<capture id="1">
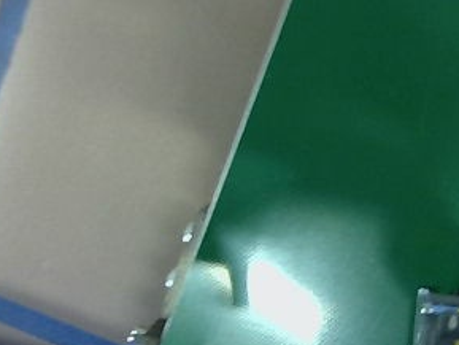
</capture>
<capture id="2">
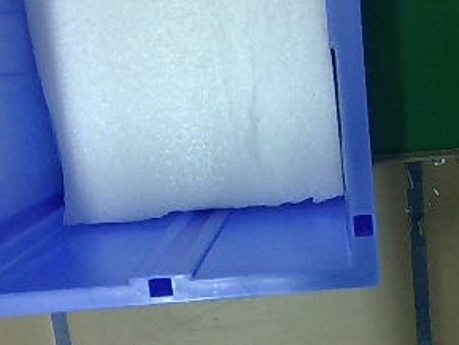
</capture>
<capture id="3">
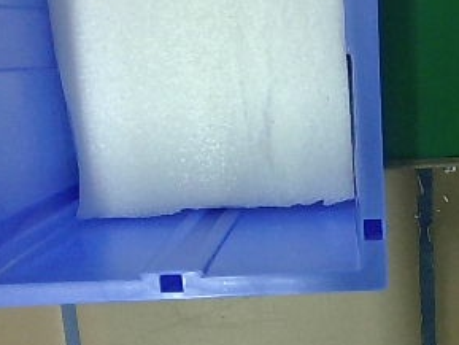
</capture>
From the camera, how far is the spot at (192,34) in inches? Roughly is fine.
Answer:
17
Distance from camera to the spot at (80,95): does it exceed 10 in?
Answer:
yes
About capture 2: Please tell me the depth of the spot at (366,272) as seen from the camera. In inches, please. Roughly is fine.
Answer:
13
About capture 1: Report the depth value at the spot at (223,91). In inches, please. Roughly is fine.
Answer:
11
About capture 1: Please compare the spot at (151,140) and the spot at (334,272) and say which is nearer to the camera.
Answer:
spot at (334,272)
